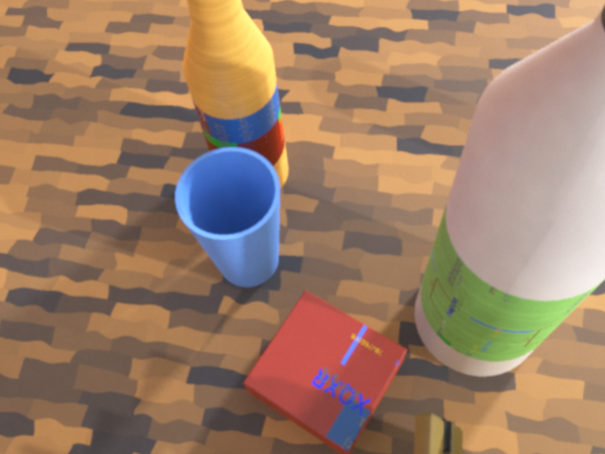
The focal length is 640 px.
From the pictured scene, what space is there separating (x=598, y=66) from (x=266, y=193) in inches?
10.29

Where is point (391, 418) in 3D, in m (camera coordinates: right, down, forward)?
(0.061, 0.132, 0.444)

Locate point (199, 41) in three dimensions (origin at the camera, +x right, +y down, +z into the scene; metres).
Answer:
(-0.062, -0.111, 0.380)

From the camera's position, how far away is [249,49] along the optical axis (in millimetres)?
389

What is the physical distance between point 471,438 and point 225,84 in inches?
11.23

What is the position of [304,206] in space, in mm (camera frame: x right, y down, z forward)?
(1, -16, 521)

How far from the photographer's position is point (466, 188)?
0.289 m

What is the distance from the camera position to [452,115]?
554 mm

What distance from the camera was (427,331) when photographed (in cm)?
44.4

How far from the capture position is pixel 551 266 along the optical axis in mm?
279

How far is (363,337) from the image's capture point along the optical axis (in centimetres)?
43.9

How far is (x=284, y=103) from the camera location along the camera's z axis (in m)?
0.569

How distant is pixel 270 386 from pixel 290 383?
14 millimetres

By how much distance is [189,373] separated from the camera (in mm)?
464

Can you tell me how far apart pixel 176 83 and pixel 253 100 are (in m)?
0.199

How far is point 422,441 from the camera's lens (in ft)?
1.072
